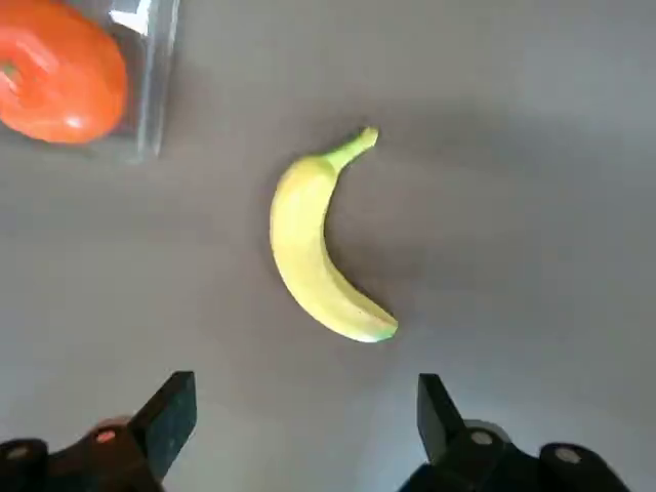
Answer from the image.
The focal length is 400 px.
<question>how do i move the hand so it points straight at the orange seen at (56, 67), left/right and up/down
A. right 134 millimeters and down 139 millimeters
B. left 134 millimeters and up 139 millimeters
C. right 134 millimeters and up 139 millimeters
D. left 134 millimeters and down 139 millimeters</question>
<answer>B</answer>
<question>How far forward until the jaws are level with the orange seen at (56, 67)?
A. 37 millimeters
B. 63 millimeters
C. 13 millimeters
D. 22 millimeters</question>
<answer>B</answer>
